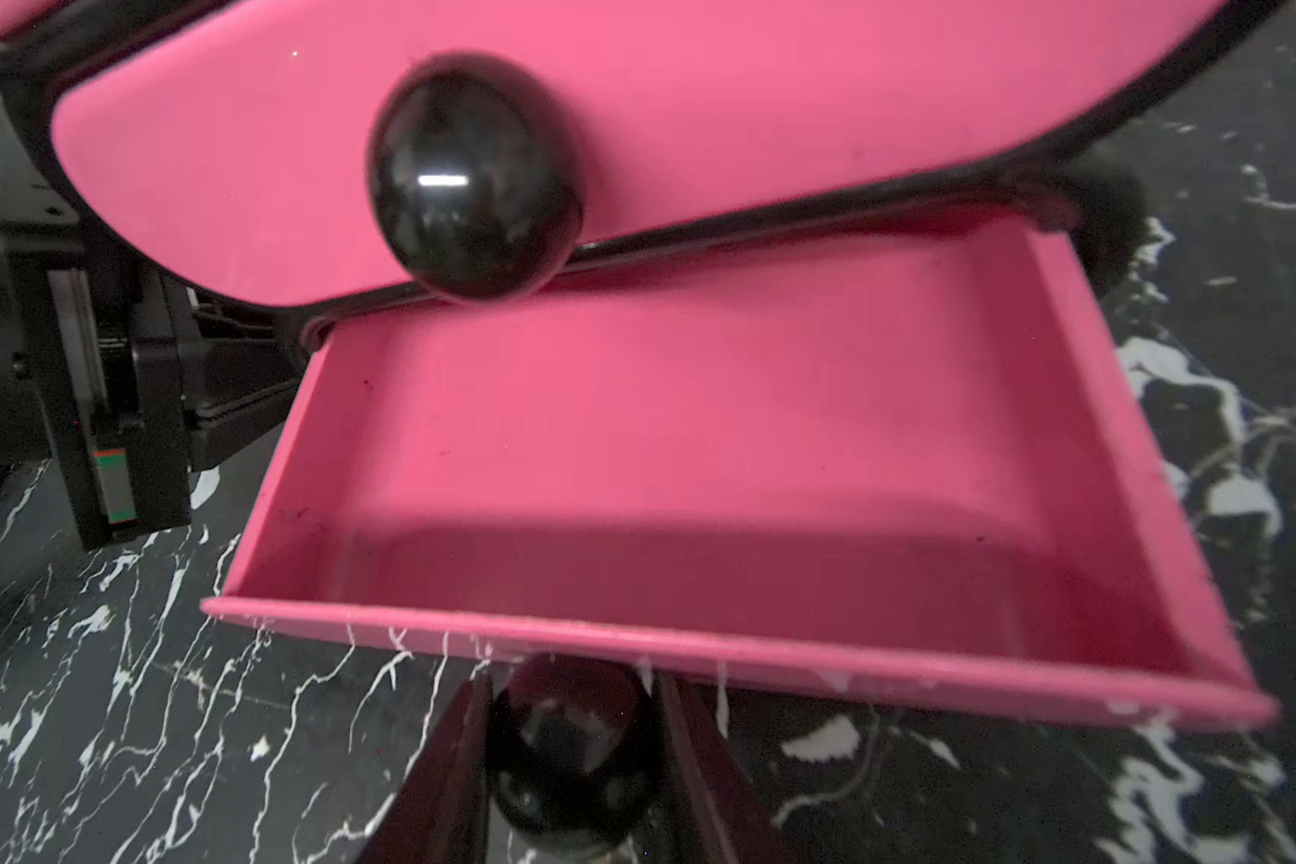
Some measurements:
Input: Does the width of the knob seen at (x=472, y=158) exceed 7.3 centimeters?
Output: no
Input: how far apart the pink drawer seen at (x=801, y=466) and the knob seen at (x=472, y=158)
Output: Roughly 8.9 centimeters.
Input: Report the depth value at the knob seen at (x=472, y=158).
Output: Depth: 6.8 centimeters.
Input: Camera-to-pink drawer seen at (x=801, y=466) range?
Output: Maybe 11.4 centimeters.
